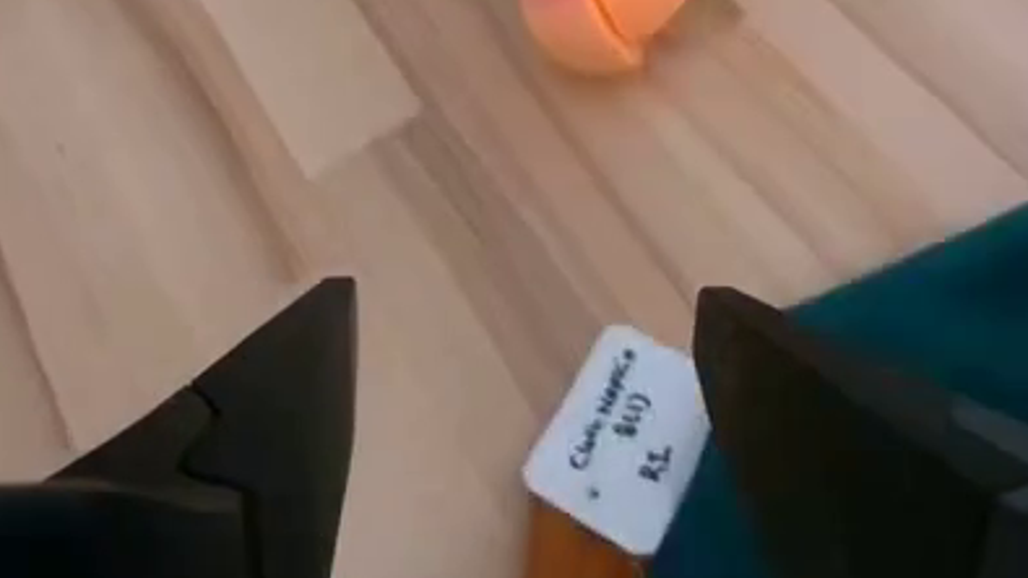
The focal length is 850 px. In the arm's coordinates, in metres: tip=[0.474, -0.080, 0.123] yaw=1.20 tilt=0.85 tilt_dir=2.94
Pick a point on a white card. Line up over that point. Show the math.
White card: at (615, 456)
Where the gripper would land: (568, 456)
Offset right in the image ≈ 0.011 m
Offset up in the image ≈ 0.000 m
Image right, in the arm's axes = (cos(yaw), sin(yaw)) = (cos(1.20), sin(1.20)) = (0.362, 0.932)
Image up, in the arm's axes = (-sin(yaw), cos(yaw)) = (-0.932, 0.362)
Move = offset right × image right + offset up × image up = 0.011 × (0.362, 0.932) + 0.000 × (-0.932, 0.362) = (0.004, 0.010) m
Goal = tip + move = (0.474, -0.080) + (0.004, 0.010) = (0.478, -0.070) m
Length of the move = √(0.004² + 0.010²) = 0.011 m
Lined up already (within 0.02 m)? 0.011 < 0.02, so yes
